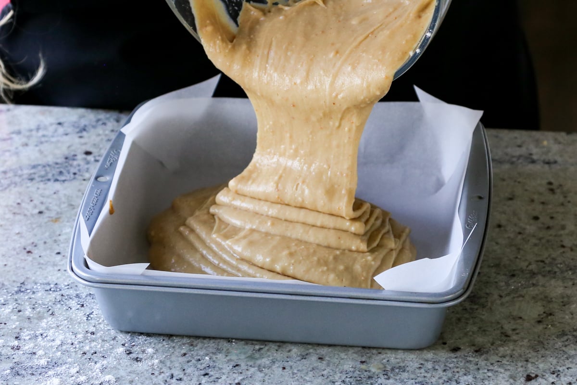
Is the white parchment paper at less than 1000 mm from the camera? Write 1 for yes and 0 for no.

1

Which is farther out, the surface at [250, 6] or the square metal baking pan?

The surface at [250, 6].

distance camera the surface at [6, 257]
[millimeters]

Around 678 mm.

